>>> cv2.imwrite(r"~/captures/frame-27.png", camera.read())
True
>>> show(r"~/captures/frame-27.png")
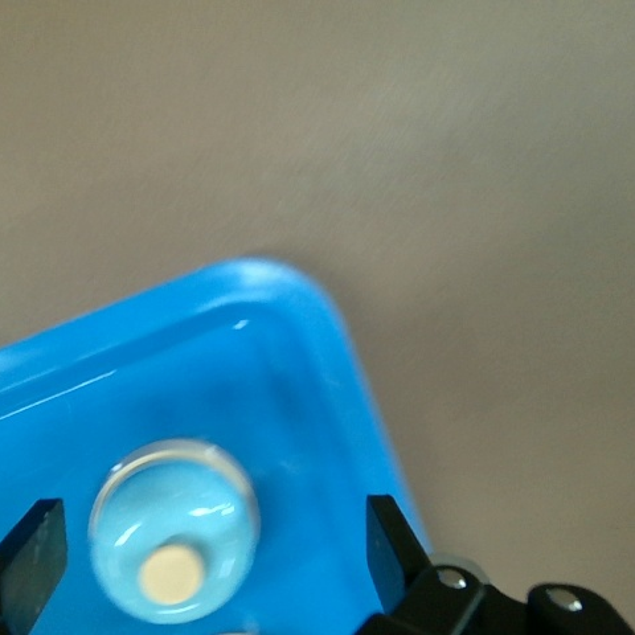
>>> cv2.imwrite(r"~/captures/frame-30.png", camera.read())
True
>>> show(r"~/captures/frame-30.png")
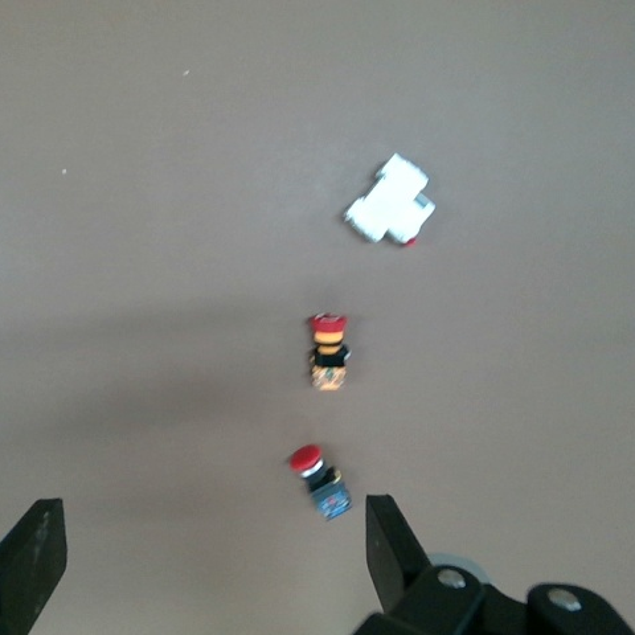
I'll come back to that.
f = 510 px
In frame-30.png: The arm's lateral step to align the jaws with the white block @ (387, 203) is 15.3cm to the right.
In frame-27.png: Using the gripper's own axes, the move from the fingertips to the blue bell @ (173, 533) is 1.4cm to the left, 1.3cm down and 0.6cm forward.
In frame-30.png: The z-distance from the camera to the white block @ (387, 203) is 51.0cm.
